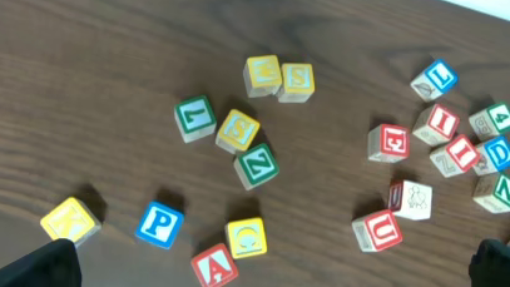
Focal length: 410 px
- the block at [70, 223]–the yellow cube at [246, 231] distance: 13.9 centimeters
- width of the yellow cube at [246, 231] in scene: 3.1 centimeters
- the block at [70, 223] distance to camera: 31.7 centimeters
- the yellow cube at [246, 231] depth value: 34.4 centimeters
